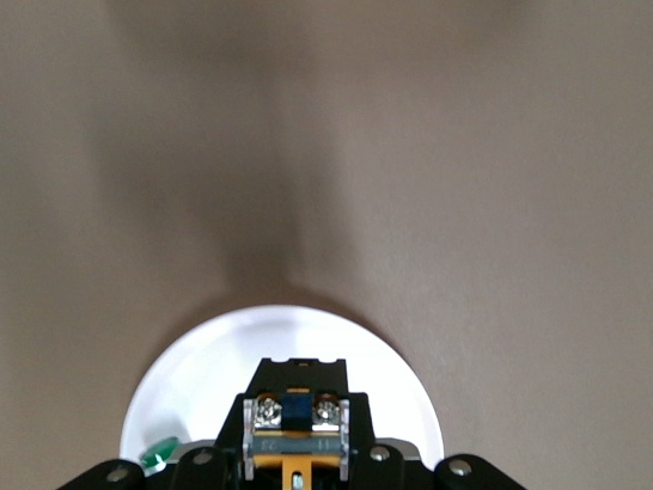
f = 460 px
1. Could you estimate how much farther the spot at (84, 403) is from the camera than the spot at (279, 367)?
around 12.1 centimeters
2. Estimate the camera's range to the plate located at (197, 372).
around 26.9 centimeters
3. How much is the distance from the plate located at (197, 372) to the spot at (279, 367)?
around 13.2 centimeters
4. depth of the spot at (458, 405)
around 27.6 centimeters
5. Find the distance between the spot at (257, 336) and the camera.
around 26.8 centimeters
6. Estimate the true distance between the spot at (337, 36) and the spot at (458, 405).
around 23.0 centimeters
